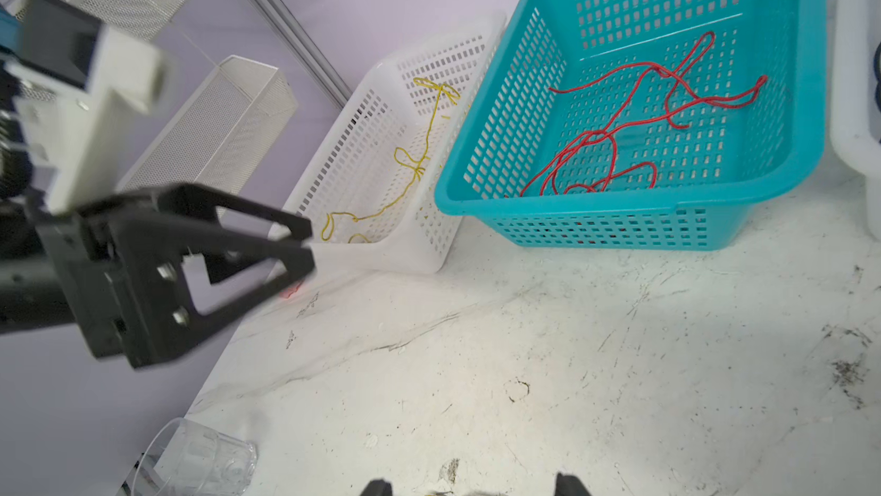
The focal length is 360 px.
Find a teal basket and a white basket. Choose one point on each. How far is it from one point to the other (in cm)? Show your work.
Teal basket: pixel (583, 29), depth: about 45.5 cm
White basket: pixel (352, 179), depth: about 55.4 cm
Gap in the image plane: about 35.8 cm
Depth gap = 55.4 - 45.5 = 9.9 cm
Distance = sqrt(gap in the image plane^2 + depth gap^2) = sqrt(35.8^2 + 9.9^2) = 37.1 cm
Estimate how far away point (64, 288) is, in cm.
15.6
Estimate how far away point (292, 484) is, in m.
0.395
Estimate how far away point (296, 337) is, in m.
0.522
